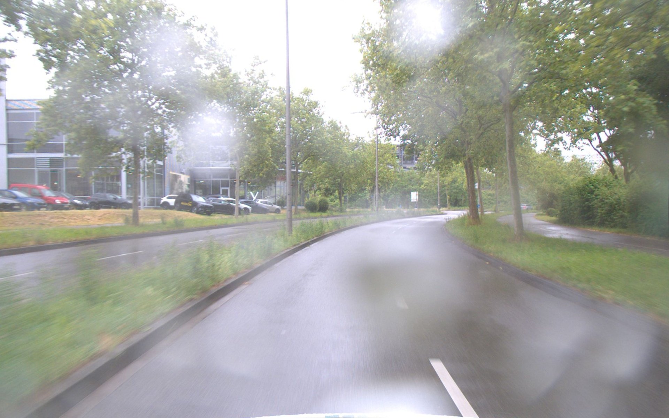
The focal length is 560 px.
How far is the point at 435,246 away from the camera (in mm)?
22109

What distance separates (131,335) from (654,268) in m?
11.1

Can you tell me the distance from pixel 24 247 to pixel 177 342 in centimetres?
1351

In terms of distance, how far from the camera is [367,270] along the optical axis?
13.5m

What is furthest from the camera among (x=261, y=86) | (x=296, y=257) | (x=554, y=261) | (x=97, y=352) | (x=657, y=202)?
(x=261, y=86)

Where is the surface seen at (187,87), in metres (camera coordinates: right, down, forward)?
(-7.34, -5.38, 27.03)

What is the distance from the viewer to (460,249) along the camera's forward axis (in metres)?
20.2

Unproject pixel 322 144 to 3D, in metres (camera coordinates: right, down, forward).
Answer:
(-1.75, -5.69, 55.24)

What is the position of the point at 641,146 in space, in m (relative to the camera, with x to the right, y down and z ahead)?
(12.55, -2.35, 23.40)

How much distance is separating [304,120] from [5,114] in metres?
28.4

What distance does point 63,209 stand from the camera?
126 feet

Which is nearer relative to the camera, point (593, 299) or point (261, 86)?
point (593, 299)

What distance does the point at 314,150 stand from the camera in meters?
55.0

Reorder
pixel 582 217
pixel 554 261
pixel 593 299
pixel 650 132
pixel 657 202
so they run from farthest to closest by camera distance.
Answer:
pixel 582 217
pixel 657 202
pixel 650 132
pixel 554 261
pixel 593 299

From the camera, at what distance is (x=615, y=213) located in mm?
30592

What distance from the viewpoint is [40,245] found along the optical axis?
1826 centimetres

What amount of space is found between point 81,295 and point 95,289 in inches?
8.2

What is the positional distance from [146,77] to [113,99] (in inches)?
83.2

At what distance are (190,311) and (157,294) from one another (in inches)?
22.8

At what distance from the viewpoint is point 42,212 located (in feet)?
110

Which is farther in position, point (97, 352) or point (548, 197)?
point (548, 197)

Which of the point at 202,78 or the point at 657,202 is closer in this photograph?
the point at 657,202

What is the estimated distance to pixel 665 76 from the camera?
67.1 feet
